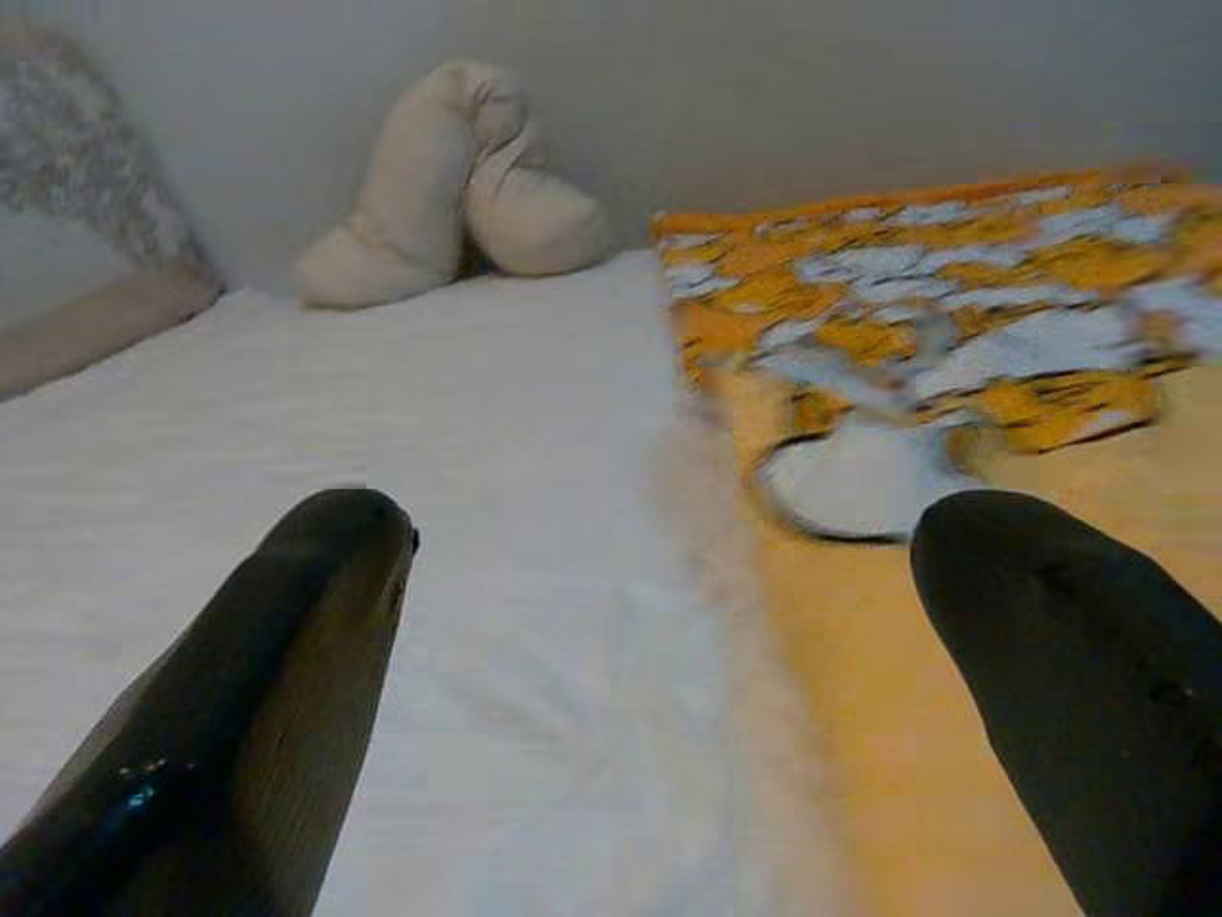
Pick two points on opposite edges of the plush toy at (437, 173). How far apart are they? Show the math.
Physical size: about 26.9 cm
Edge pixels: (422, 81), (455, 275)
Size in pixels = sqrt((455 - 422)^2 + (275 - 81)^2) = 197 px
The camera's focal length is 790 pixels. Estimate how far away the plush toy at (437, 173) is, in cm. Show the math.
Depth = focal length * physical size / size in pixels = 790 * 26.9 / 197 = 107.9 cm
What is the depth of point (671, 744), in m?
0.306
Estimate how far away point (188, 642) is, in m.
0.067
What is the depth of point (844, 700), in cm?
26.8
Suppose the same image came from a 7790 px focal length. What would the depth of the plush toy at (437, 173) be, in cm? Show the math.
Depth = focal length * physical size / size in pixels = 7790 * 26.9 / 197 = 1063.7 cm
